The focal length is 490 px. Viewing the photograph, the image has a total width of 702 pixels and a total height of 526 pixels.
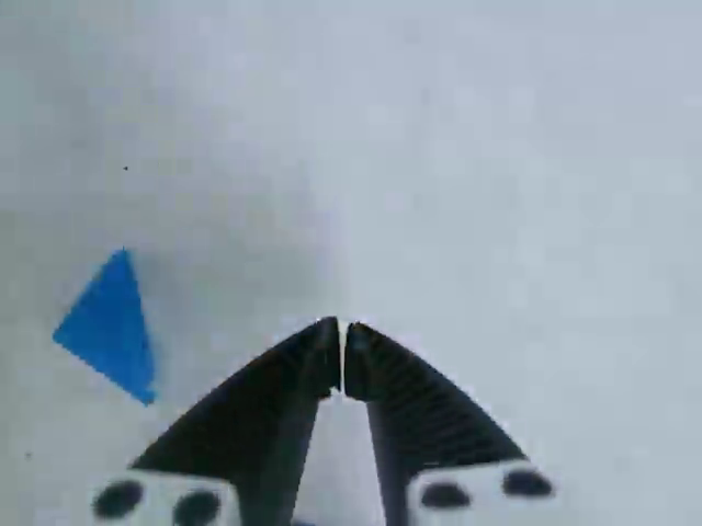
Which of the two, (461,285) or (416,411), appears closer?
(416,411)

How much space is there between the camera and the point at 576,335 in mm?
136

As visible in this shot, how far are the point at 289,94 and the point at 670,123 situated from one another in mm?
89

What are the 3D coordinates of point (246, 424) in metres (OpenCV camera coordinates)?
(-0.021, 0.029, 0.090)

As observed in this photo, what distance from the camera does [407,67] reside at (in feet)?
0.374

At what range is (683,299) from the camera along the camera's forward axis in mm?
130

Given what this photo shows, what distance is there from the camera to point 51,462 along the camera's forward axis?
0.170m

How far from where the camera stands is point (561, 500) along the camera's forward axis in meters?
0.071

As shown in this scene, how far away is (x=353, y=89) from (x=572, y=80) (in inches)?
1.96

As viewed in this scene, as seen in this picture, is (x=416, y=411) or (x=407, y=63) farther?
(x=407, y=63)

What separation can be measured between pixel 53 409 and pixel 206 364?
57mm

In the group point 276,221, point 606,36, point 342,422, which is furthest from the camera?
point 342,422

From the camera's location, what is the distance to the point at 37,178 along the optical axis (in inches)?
5.17

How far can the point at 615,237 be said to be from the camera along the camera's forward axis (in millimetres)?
125

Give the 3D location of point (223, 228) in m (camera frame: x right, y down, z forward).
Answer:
(-0.038, -0.009, 0.132)

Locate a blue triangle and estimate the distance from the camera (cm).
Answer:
(108,327), 14.1 cm

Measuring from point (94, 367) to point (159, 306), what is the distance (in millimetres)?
26

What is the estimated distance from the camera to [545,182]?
0.121 metres
